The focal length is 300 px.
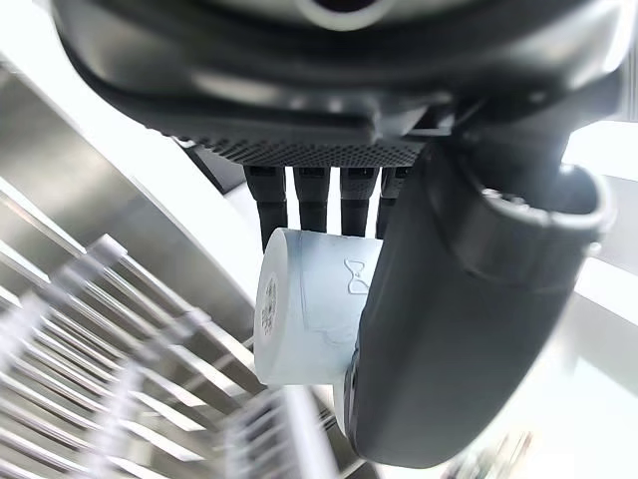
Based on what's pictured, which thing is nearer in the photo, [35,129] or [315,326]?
[315,326]

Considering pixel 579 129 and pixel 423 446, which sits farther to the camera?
pixel 423 446

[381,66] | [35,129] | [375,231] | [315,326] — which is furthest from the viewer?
[35,129]

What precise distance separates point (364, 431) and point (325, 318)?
36 millimetres

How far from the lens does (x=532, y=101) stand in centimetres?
4.3

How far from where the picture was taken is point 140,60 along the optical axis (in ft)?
0.13

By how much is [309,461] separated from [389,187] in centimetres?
23.9

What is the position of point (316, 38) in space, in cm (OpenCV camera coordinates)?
(-0.2, -2.7, 3.8)

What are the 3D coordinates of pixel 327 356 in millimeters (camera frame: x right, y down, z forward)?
(-2, 36, 102)

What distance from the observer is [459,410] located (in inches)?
2.45

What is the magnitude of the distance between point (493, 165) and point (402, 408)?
52 millimetres

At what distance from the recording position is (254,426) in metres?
0.30

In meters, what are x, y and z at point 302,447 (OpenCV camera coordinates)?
(-0.027, 0.170, 0.257)

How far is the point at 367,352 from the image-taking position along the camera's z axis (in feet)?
0.21

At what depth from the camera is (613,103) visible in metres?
0.04

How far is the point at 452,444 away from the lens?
0.07 m

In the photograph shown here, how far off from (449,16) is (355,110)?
0.053 feet

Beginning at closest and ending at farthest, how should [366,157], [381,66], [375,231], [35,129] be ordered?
1. [381,66]
2. [366,157]
3. [375,231]
4. [35,129]

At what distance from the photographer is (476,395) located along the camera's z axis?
0.06m

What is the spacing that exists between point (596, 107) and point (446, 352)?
4.5 cm

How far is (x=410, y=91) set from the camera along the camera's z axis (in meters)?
0.04

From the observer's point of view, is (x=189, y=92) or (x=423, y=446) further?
(x=423, y=446)
